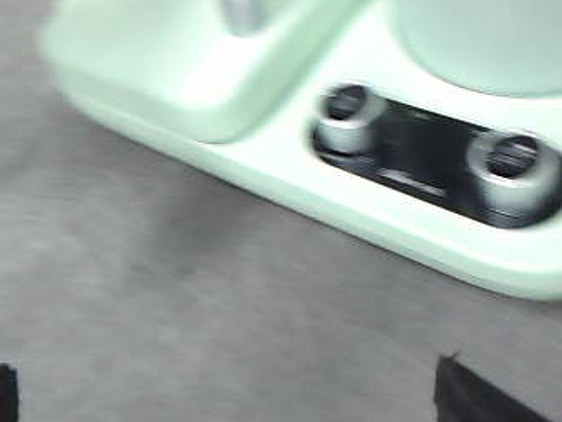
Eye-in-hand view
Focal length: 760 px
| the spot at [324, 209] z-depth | 0.388m. |
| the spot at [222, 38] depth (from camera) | 0.418m. |
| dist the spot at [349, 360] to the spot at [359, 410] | 0.027m. |
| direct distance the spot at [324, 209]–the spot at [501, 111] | 0.098m. |
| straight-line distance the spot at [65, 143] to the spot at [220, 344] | 0.218m. |
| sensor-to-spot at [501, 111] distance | 0.381m. |
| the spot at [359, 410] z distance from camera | 0.365m. |
